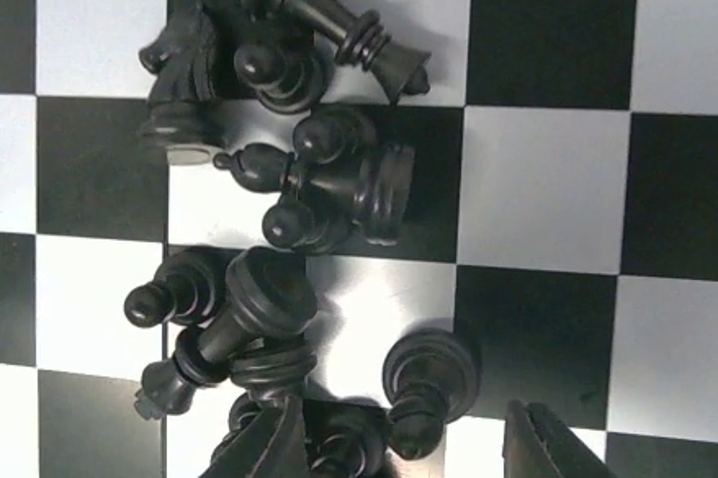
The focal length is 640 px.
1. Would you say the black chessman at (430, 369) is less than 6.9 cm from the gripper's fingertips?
Yes
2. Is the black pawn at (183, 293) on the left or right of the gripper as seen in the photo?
left
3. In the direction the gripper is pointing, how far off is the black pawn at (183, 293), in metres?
0.037
